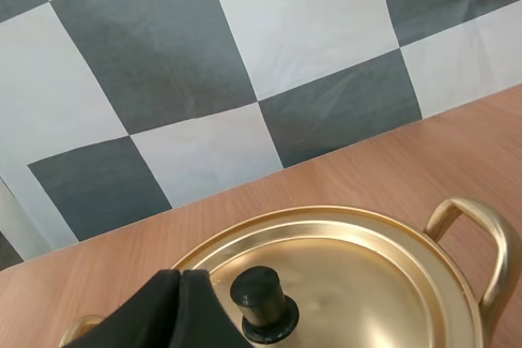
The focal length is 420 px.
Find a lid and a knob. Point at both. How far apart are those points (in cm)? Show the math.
Lid: pixel (383, 334), depth ≈ 17.6 cm
Knob: pixel (269, 311), depth ≈ 18.0 cm
Offset across the image ≈ 4.9 cm
Depth offset = 18.0 - 17.6 = 0.4 cm
Total distance = √(offset across the image² + depth offset²) = √(4.9² + 0.4²) = 4.9 cm
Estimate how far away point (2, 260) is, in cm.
227.7
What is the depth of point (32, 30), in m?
0.43
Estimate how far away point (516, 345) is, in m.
0.22
